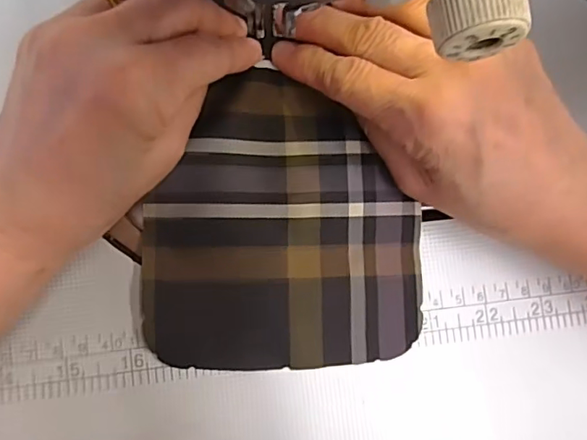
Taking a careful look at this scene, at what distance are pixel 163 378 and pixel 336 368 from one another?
0.072 metres

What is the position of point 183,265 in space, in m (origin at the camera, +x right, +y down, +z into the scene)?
(-0.046, 0.019, 0.222)

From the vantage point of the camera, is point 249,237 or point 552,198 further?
point 249,237

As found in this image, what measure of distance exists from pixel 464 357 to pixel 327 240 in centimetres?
7.8

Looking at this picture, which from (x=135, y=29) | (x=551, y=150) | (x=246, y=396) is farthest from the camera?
(x=246, y=396)

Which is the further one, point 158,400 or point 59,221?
point 158,400

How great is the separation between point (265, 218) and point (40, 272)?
0.294ft

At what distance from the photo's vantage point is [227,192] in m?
0.225

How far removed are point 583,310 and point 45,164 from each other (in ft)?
0.747

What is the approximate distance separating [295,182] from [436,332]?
8.9 cm

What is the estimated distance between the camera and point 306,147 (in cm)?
23.2

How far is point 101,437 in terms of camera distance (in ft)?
0.691

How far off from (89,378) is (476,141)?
17.4 cm

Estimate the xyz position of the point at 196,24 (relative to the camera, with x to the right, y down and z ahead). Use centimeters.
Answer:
(-3.6, -7.1, 19.8)

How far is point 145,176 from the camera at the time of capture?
0.194 m

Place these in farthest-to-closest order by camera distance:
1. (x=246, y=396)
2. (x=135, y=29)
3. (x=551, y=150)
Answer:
(x=246, y=396)
(x=551, y=150)
(x=135, y=29)

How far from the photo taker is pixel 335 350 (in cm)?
22.6

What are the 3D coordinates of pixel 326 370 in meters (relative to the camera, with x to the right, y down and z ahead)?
(0.014, 0.064, 0.225)

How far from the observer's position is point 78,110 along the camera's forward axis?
0.167 meters

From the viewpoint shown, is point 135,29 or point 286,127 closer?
point 135,29

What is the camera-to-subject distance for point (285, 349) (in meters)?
0.224

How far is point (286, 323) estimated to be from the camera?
0.225m

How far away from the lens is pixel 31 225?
0.181m
